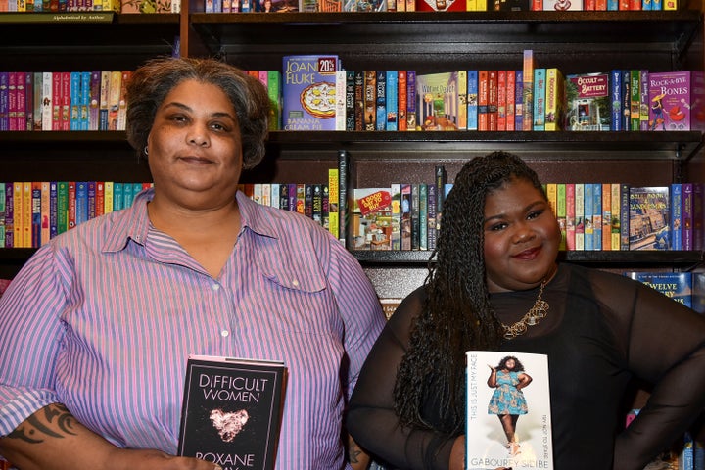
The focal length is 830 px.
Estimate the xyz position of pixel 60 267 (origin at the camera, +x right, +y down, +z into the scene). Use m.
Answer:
(-0.61, 0.07, 1.75)

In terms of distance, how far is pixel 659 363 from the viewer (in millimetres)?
1861

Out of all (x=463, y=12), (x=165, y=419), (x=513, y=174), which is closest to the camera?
(x=165, y=419)

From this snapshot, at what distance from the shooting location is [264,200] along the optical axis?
300cm

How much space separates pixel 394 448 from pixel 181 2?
177cm

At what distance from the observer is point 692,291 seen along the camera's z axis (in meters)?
2.84

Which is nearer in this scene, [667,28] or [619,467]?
[619,467]

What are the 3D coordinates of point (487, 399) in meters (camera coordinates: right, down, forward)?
(0.27, 0.33, 1.69)

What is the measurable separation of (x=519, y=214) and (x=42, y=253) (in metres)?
1.05

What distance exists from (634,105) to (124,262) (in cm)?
193

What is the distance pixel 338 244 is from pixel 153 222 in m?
0.44

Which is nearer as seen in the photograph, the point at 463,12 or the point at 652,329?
the point at 652,329

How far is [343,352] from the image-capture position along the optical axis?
1891 mm

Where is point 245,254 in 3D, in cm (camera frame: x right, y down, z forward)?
(-24, 4, 184)

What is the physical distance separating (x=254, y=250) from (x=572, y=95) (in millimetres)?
1567

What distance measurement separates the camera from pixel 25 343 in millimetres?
1703

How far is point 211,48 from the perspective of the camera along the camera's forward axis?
10.1 ft

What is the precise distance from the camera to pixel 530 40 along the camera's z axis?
122 inches

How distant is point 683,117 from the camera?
2.86 metres

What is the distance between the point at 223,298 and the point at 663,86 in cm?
189

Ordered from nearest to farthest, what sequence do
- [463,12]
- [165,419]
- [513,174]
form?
[165,419], [513,174], [463,12]

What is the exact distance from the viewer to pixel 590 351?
71.7 inches

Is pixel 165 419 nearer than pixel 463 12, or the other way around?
pixel 165 419
